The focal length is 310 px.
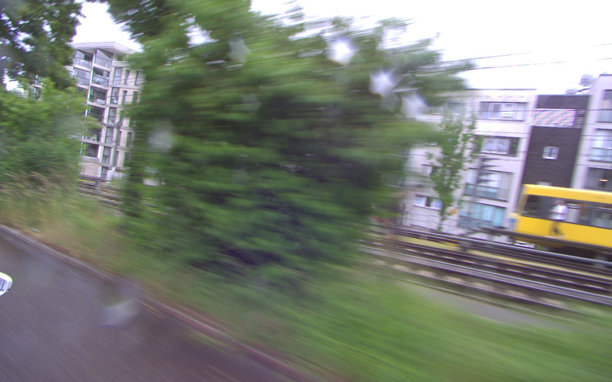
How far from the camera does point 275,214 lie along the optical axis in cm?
365

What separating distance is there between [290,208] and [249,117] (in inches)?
42.4

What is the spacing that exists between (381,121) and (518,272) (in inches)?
396

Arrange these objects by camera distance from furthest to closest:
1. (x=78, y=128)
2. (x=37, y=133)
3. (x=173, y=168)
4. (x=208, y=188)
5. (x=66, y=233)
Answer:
(x=78, y=128) → (x=37, y=133) → (x=66, y=233) → (x=173, y=168) → (x=208, y=188)

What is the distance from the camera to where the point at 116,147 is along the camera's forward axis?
43145mm

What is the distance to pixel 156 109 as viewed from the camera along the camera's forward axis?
4156mm

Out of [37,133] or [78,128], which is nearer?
[37,133]

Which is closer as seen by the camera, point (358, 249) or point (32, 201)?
point (358, 249)

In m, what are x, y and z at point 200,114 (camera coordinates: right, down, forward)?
(-1.18, -0.90, 3.44)

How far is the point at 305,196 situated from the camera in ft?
11.8

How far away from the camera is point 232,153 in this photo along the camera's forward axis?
3.60 meters

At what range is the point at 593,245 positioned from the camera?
14.4m

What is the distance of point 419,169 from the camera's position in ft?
10.2

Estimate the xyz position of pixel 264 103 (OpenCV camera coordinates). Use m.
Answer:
(-0.41, -0.89, 3.02)

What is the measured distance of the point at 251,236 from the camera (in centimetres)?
367

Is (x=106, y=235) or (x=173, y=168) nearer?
(x=173, y=168)

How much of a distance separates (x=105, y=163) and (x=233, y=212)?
53.7 meters

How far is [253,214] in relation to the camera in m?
3.84

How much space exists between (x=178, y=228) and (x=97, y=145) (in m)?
56.3

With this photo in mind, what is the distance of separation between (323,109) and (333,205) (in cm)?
102

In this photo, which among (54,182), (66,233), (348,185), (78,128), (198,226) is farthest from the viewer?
(78,128)

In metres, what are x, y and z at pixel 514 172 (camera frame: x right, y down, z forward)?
(16.47, -2.06, 24.96)

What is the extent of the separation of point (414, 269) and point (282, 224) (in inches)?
235
